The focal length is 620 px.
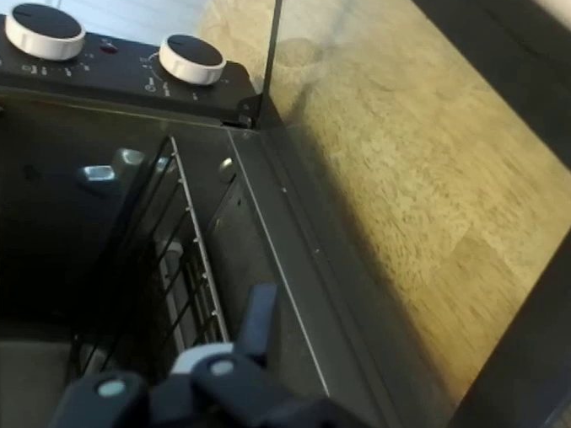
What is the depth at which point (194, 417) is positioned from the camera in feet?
0.367

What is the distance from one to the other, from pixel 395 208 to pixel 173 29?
1.444m

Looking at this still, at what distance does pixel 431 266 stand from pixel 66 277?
280 millimetres

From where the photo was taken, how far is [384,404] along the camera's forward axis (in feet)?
0.885

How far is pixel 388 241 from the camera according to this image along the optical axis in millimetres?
321

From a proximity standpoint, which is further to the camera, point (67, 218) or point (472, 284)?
point (67, 218)

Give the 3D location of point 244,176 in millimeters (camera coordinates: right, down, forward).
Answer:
(-24, -23, 378)

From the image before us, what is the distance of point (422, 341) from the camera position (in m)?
0.290

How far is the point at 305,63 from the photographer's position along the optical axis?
1.394ft

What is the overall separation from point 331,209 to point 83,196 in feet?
0.563

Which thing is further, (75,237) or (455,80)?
(75,237)

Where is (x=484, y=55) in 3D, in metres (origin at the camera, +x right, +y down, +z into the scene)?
(0.069, -0.055, 0.212)

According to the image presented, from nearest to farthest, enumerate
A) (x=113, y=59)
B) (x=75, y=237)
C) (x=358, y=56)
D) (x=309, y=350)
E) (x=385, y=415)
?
1. (x=385, y=415)
2. (x=309, y=350)
3. (x=358, y=56)
4. (x=113, y=59)
5. (x=75, y=237)

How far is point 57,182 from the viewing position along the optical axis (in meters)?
0.398

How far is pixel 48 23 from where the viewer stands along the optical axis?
37.6 centimetres

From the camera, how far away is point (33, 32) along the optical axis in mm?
362

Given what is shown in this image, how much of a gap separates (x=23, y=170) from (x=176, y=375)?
0.989 feet

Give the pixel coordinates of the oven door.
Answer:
[522,65]
